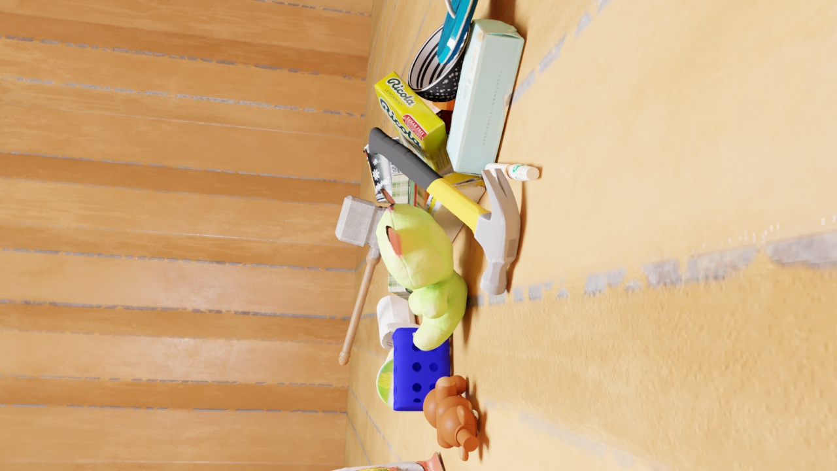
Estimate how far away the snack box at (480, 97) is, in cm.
72.8
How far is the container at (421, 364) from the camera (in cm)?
90.2
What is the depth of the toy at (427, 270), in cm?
80.4
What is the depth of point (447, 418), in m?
0.71
